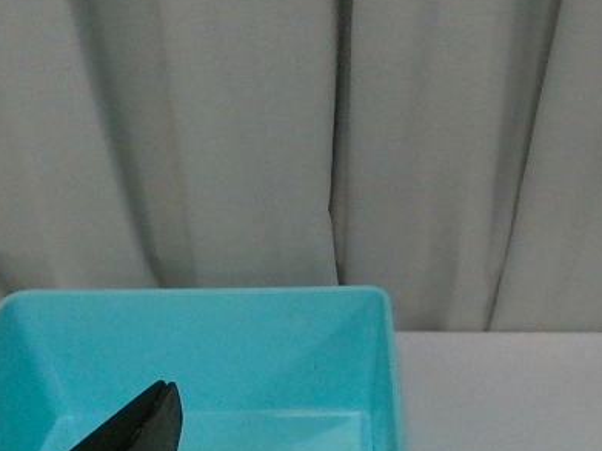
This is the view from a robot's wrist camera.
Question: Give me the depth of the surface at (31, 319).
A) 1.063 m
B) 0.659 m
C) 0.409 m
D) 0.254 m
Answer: C

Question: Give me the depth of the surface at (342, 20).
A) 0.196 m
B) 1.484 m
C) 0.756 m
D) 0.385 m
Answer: D

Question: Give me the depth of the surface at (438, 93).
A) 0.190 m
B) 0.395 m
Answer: B

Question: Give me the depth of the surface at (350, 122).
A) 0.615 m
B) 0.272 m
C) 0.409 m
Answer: C

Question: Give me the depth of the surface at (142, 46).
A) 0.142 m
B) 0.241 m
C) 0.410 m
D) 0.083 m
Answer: C

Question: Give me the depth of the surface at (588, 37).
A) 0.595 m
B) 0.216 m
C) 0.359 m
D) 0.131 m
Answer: C

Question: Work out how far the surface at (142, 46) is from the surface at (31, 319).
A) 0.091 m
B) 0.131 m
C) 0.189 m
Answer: C

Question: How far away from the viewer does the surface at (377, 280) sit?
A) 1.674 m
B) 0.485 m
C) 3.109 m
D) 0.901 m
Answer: B

